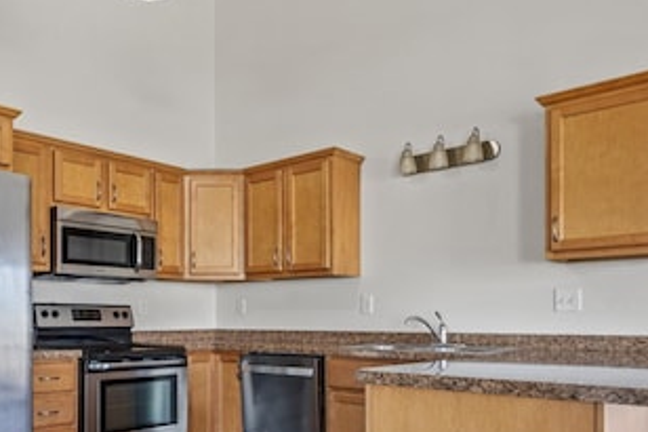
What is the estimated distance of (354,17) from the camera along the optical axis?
4659mm

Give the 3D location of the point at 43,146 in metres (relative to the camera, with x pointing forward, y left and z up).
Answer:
(3.78, 1.69, 0.42)

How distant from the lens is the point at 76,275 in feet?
12.5

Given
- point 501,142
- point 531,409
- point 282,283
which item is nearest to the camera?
point 531,409

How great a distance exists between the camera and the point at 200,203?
15.3 ft

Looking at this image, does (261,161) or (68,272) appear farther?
(261,161)

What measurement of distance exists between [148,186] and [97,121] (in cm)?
58

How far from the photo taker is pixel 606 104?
333 cm

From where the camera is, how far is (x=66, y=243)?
3.75 m

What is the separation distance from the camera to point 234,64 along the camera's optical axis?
5.30m

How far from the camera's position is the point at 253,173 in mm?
4646

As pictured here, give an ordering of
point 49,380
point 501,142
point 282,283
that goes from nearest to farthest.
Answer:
point 49,380 < point 501,142 < point 282,283

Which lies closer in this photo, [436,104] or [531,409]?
[531,409]

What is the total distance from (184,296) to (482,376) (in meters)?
3.34

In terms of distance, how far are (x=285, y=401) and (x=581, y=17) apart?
102 inches

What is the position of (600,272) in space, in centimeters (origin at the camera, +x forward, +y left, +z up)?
(350, -134, -31)

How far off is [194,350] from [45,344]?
1.00 metres

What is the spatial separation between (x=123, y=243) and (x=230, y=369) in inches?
43.7

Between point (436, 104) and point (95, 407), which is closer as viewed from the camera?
point (95, 407)

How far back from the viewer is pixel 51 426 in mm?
3206

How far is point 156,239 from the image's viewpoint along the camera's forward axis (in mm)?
4343

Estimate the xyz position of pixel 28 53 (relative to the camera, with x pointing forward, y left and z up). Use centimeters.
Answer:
(407, 190, 103)

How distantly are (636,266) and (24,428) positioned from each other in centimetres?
306
